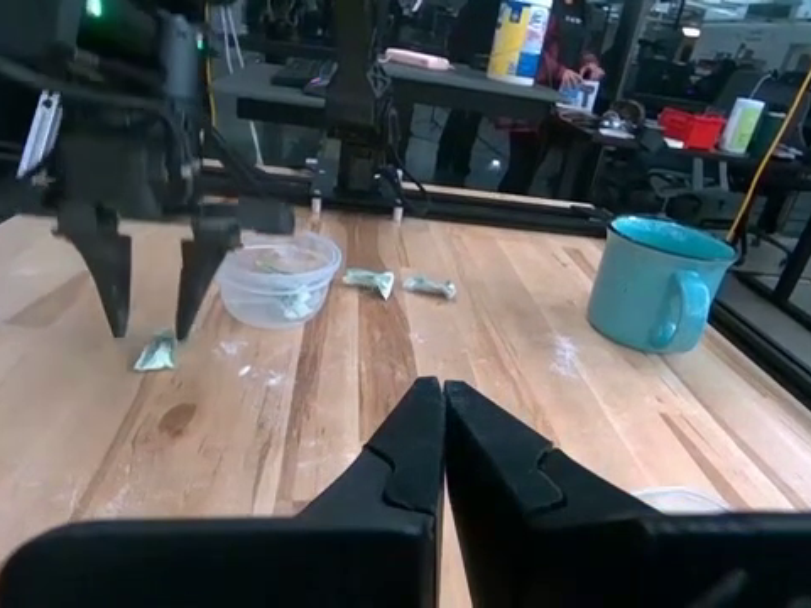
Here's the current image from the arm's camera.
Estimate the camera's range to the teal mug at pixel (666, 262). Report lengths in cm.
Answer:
44.4
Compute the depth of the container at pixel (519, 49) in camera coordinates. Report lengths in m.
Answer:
1.249
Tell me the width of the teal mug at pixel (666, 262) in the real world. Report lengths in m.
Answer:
0.094
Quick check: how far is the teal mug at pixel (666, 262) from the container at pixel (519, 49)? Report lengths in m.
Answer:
0.978
